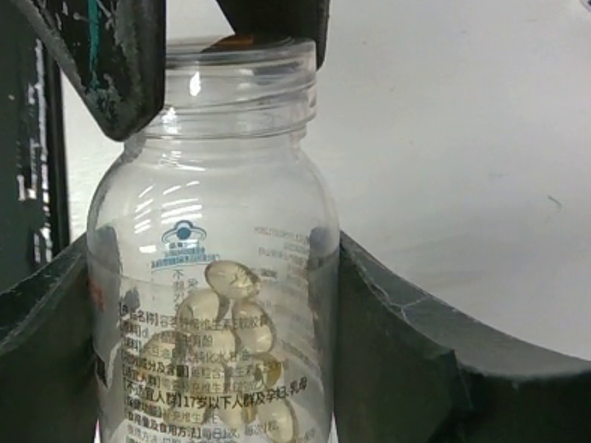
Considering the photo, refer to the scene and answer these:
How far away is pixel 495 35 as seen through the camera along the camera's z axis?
1.286ft

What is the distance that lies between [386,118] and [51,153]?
0.752 ft

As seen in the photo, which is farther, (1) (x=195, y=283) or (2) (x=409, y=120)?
(2) (x=409, y=120)

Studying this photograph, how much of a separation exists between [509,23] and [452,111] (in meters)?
0.073

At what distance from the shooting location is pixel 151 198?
0.100 m

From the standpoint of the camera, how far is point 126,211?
0.334ft

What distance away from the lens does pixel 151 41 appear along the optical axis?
0.082 meters

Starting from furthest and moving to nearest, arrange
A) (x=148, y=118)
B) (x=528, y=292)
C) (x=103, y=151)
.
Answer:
(x=103, y=151) → (x=528, y=292) → (x=148, y=118)

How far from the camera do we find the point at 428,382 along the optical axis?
0.243 ft

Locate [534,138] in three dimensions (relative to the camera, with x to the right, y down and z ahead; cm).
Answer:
(14.7, -5.2, 37.8)

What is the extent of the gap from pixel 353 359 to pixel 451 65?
319mm

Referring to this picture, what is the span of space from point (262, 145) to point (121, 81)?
27 millimetres

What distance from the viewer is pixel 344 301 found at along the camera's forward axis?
0.117 m

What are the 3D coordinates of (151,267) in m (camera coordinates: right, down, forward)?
(-0.025, 0.008, 0.099)

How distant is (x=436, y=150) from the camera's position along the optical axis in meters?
0.379

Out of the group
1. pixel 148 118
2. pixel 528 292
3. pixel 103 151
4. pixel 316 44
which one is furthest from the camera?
pixel 103 151

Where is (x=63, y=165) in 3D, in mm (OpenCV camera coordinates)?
(-160, -38, 387)

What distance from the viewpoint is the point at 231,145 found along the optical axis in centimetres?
9.9

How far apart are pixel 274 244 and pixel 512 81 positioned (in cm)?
33.1

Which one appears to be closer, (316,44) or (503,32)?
(316,44)

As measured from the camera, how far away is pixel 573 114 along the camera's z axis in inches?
14.97

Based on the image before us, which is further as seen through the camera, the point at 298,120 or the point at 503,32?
the point at 503,32
